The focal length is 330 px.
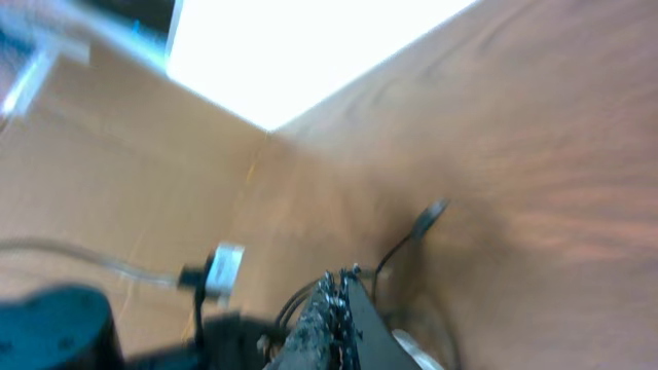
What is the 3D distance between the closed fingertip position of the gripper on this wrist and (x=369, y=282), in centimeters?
31.4

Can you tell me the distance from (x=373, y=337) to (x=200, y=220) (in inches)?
39.22

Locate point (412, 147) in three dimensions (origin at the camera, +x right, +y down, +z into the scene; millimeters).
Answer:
(113, -47, 433)

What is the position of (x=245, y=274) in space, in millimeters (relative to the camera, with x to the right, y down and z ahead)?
(-181, 206, 748)

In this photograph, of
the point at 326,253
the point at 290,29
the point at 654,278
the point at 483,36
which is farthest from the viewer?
the point at 290,29

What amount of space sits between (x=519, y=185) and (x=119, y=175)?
93.7cm

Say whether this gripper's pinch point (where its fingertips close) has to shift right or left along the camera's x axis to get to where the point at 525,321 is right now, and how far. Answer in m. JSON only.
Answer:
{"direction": "right", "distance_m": 0.144}

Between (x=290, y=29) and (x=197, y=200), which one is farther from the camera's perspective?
(x=197, y=200)

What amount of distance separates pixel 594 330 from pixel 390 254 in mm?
203

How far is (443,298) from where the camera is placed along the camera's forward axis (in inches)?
11.84

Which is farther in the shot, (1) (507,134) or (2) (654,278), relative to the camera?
(1) (507,134)

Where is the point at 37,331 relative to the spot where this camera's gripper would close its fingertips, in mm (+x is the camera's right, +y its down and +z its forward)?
(-154, 44, 82)

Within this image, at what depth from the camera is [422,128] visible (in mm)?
432

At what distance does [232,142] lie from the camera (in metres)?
1.054

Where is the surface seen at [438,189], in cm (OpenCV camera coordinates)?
(12.2, 0.7, 36.2)

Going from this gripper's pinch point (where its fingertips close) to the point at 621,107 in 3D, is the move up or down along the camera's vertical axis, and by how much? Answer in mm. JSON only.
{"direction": "up", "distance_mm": 91}

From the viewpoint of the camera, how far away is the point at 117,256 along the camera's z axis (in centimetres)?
86.9

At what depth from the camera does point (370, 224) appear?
17.25 inches

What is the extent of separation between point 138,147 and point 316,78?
537mm

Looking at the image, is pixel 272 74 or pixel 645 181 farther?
pixel 272 74

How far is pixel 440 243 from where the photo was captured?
0.330 meters

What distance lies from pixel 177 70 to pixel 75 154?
0.346 metres

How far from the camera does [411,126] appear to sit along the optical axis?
1.489 ft

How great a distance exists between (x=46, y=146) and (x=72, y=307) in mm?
840

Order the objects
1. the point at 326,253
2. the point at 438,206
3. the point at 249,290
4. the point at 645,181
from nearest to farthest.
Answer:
the point at 645,181
the point at 438,206
the point at 326,253
the point at 249,290

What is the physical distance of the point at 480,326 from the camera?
10.34 inches

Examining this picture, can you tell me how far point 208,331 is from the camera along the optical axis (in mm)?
242
